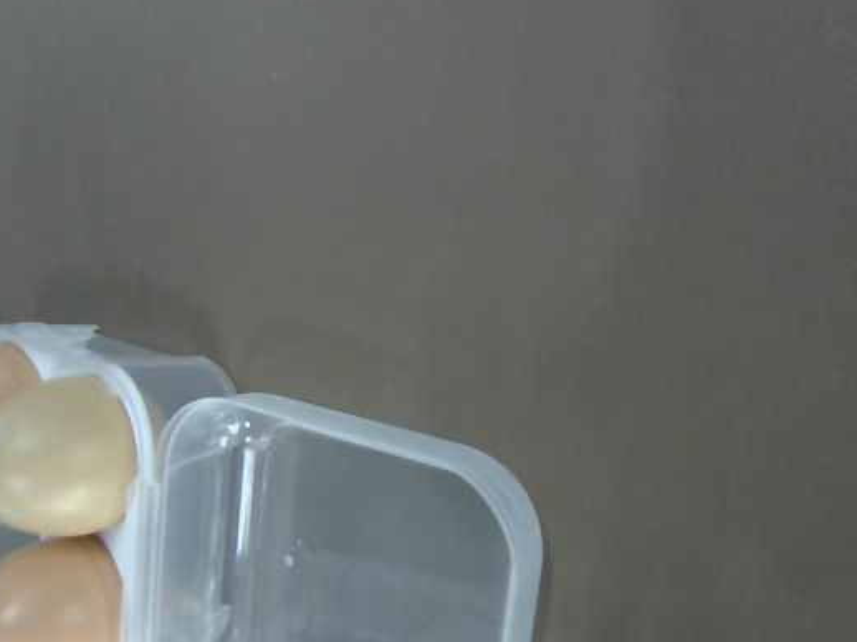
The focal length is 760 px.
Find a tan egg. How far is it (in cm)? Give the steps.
Location: (52, 454)
Edges: (51, 381), (51, 535)
Size in the image = 535 − 381 = 154 px
Real size ≈ 4.0 cm
Distance = focal length × real size ÷ size in the image = 760 × 4.0 ÷ 154 = 19.7 cm
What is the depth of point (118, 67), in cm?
24.4
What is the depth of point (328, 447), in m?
0.207
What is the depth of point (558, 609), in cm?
17.8
